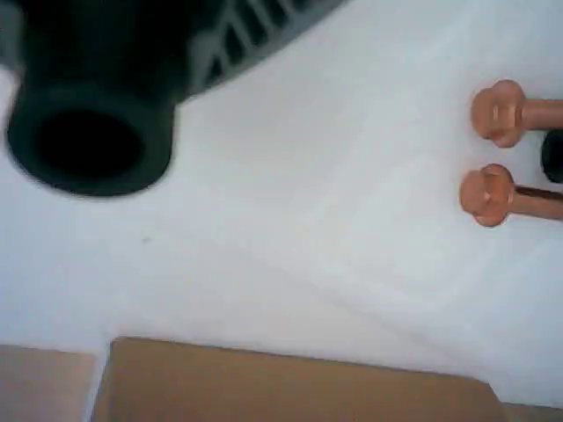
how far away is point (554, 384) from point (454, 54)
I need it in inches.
6.6 in.

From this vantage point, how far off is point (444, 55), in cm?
15.0 cm.

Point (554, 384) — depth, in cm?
19.5 cm.

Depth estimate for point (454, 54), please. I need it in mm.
150 mm.

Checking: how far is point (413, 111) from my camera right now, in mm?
156 mm.

